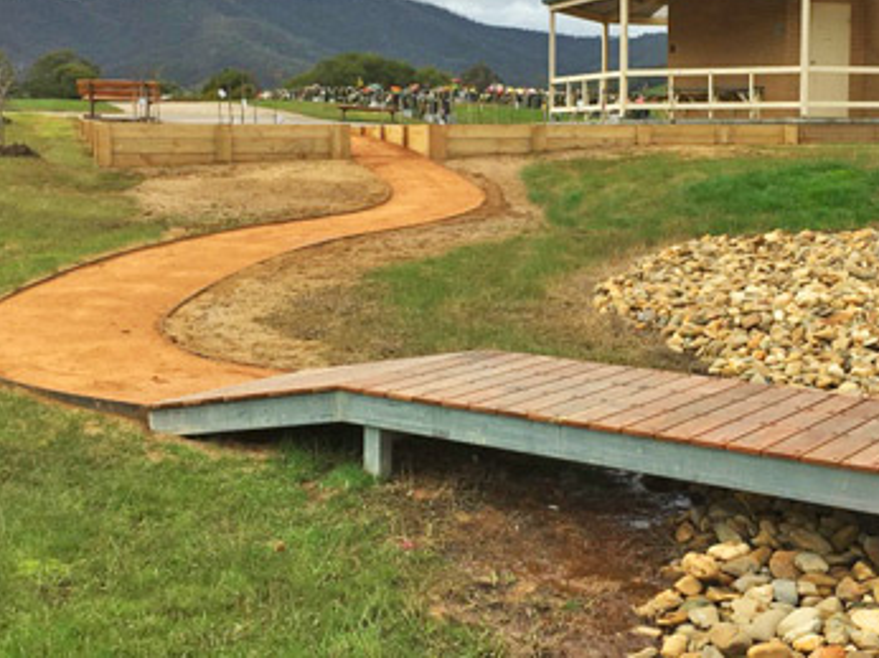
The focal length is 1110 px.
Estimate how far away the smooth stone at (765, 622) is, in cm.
438.3
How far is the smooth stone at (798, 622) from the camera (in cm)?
435.9
